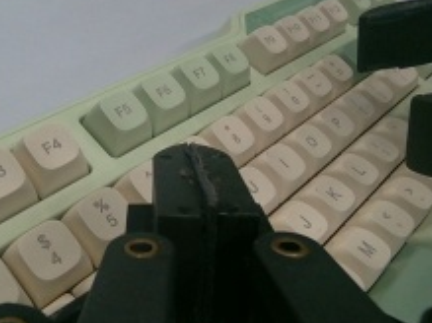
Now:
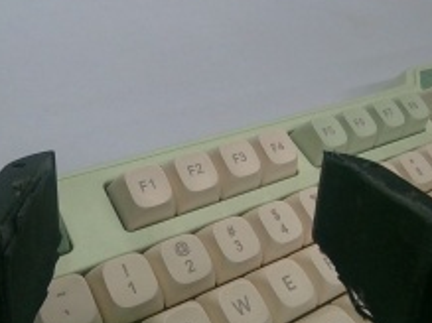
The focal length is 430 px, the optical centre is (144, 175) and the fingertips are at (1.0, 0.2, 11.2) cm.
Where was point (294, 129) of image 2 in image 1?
[86, 113]
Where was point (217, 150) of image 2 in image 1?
out of view
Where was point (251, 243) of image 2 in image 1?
[7, 288]
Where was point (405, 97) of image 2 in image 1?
[221, 50]
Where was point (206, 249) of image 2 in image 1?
out of view
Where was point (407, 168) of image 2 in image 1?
[221, 138]
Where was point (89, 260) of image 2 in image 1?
out of view
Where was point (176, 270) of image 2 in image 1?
out of view
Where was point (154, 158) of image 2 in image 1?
out of view
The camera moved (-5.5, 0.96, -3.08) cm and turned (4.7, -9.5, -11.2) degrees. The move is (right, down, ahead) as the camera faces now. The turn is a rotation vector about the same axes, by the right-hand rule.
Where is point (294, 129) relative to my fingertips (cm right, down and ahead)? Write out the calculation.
Match in image 1: (86, 113)
Lens distortion: small
Without the rotation = (86, 113) rotated by (-4.7, 9.5, 11.2) degrees = (167, 146)
Disparity in x = 167 - 294 = -127 px
Pixels from centre = 167 - 144 = 23 px
Depth = (focal length * move right - pixels from centre * move ahead) / disparity = (430 * (-5.5) - 23 * (-3.08)) / (-127) = (-2365 - (-70.84)) / (-127) = -2294.16 / (-127) = 18.1 cm
Right of the camera = (x - centre x) * depth / focal length = (294 - 144) * 18.1 / 430 = 6.3 cm
Down from the camera = (y - centre y) * depth / focal length = (129 - 175) * 18.1 / 430 = -1.9 cm
Offset = (right, down, depth) - fingertips = (6.3, -1.9, 18.1) - (1.0, 0.2, 11.2) = (5.3, -2.1, 6.9) cm
If I closed now, would that point be between the fingertips? no
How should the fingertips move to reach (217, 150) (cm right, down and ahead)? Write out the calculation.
Match in image 1: out of view, so can't triangulate
Estimated depth: about 15.3 cm
Right of the camera = (x - centre x) * depth / focal length = (217 - 144) * 15.3 / 430 = 2.6 cm
Down from the camera = (y - centre y) * depth / focal length = (150 - 175) * 15.3 / 430 = -0.9 cm
Offset = (right, down, depth) - fingertips = (2.6, -0.9, 15.3) - (1.0, 0.2, 11.2) = (1.6, -1.1, 4.1) cm
If I closed now, would that point be between the fingertips? no
